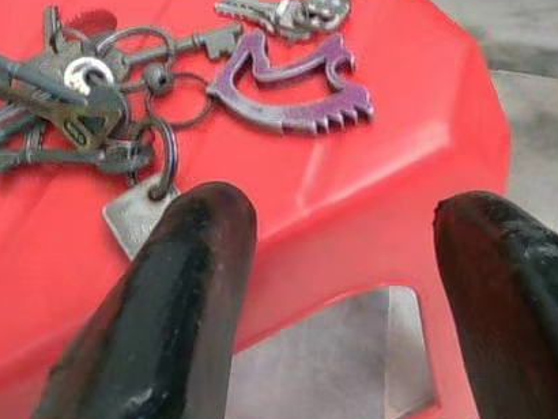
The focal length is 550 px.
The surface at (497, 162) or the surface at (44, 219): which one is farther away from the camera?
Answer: The surface at (497, 162)
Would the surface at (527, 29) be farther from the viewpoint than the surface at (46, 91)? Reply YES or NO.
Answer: YES
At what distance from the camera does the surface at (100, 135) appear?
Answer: 175 millimeters
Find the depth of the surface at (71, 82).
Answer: 183 millimeters
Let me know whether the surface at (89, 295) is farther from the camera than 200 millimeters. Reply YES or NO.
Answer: NO
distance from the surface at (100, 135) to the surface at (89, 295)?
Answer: 50 millimeters
